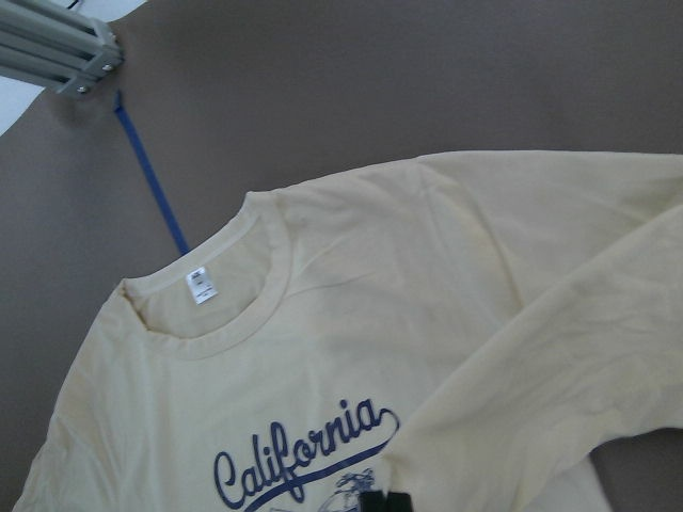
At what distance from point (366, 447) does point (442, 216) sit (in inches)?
6.92

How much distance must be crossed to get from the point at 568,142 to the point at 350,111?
144 mm

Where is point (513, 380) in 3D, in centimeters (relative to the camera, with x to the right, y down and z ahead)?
(8.6, 6.3, 24.9)

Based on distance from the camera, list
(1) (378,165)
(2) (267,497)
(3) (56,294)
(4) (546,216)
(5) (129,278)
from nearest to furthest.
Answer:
1. (4) (546,216)
2. (1) (378,165)
3. (2) (267,497)
4. (5) (129,278)
5. (3) (56,294)

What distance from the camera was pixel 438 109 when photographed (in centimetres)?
32.7

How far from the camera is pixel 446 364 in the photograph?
32.7 centimetres

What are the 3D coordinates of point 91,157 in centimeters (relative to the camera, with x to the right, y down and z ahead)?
(-22.5, -8.7, 44.1)

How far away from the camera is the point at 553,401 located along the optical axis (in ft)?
0.874

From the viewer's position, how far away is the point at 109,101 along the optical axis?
428 millimetres

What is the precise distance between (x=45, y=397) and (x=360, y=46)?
44.2 centimetres

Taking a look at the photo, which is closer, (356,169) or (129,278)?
(356,169)

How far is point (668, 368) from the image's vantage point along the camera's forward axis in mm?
265

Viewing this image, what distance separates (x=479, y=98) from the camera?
31.7 centimetres

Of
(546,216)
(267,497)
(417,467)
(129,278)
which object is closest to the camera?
(417,467)

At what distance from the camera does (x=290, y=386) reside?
38.0 cm

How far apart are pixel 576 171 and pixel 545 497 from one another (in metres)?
0.201

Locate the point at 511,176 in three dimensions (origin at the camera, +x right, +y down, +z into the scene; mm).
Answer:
(107, -49, 313)

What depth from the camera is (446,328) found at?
1.065ft

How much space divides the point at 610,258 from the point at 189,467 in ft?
1.193

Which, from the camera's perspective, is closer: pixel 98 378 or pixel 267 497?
pixel 267 497

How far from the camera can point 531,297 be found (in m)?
0.312

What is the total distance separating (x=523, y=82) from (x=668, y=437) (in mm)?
231

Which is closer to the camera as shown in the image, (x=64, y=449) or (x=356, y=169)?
(x=356, y=169)
